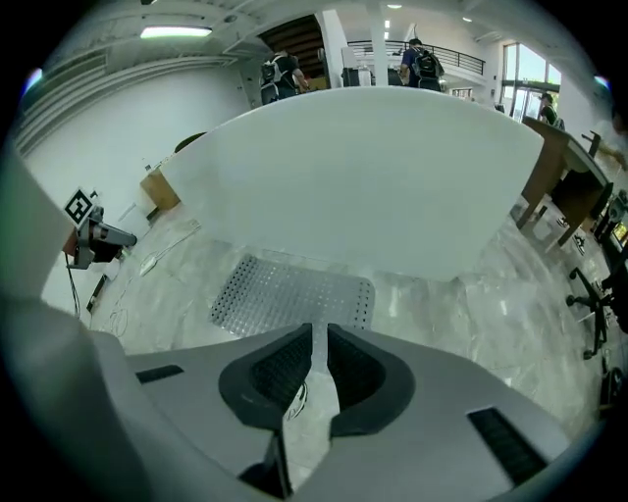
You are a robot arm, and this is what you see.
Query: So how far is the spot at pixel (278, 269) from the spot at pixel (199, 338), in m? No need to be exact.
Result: About 0.49 m apart.
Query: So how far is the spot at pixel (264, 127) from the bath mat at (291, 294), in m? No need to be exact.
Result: About 0.56 m apart.
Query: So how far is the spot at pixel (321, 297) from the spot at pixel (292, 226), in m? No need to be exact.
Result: About 0.29 m apart.
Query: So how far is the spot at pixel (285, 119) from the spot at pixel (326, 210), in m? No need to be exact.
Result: About 0.27 m apart.
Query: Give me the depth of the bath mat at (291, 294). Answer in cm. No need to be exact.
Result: 58 cm from the camera.
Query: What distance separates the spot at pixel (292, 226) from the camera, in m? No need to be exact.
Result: 0.56 m from the camera.
